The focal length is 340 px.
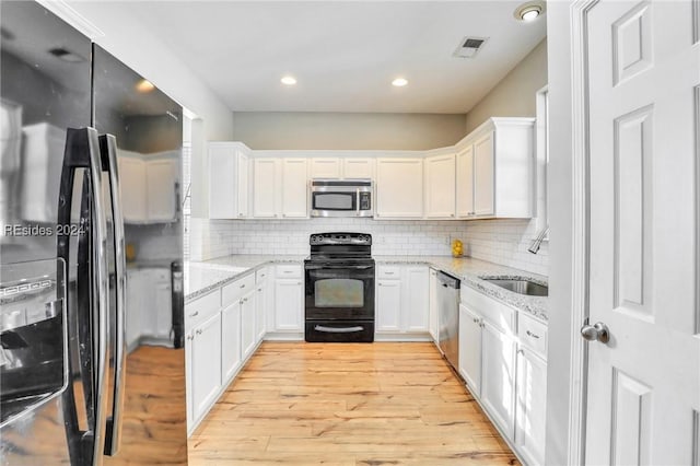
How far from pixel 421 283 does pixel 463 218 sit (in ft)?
2.78

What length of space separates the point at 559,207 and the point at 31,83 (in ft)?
5.20

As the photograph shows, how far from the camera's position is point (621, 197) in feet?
3.30

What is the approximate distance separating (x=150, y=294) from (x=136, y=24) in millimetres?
2196

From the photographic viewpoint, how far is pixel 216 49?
2.77m

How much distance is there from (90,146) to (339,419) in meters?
2.12

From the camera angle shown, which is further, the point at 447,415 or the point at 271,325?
the point at 271,325

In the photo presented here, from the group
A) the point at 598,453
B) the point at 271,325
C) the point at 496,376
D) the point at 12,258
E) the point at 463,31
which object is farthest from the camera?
the point at 271,325

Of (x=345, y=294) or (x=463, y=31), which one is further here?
(x=345, y=294)

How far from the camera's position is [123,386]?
90 cm

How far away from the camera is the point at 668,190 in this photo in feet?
2.83

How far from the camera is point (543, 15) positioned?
231 cm

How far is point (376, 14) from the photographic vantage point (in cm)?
231

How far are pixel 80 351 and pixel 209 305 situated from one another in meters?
1.39

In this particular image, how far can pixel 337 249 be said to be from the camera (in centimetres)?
421

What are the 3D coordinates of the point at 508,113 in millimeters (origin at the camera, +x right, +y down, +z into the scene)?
(1509, -1144, 3207)

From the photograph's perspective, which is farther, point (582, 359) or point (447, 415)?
point (447, 415)

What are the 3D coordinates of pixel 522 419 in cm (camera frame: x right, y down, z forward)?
(89, 97, 174)

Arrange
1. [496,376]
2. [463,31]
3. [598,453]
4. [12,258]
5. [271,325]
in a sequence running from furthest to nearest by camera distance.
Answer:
1. [271,325]
2. [463,31]
3. [496,376]
4. [598,453]
5. [12,258]

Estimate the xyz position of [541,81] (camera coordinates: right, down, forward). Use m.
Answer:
(1.50, -1.19, 2.63)

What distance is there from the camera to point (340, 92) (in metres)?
3.66

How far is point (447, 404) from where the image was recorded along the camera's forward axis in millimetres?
2436

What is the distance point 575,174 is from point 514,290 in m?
1.66
